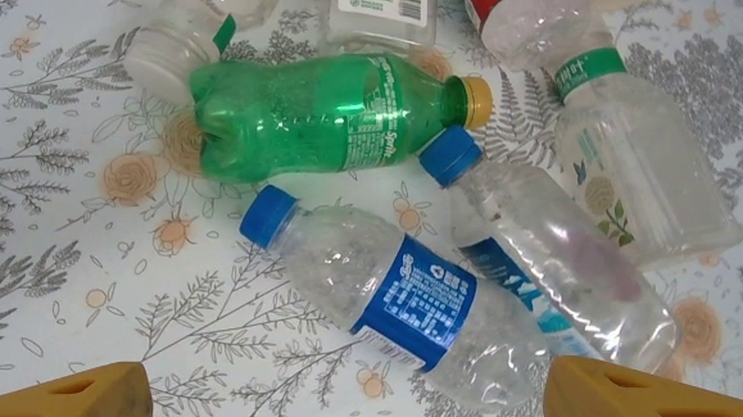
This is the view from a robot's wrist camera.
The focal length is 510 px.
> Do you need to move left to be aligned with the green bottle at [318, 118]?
Yes
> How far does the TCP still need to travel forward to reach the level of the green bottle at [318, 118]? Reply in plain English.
Along where the gripper points, the separation between its tips and the green bottle at [318, 118] is 16.5 centimeters.
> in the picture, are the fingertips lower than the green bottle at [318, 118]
Yes.
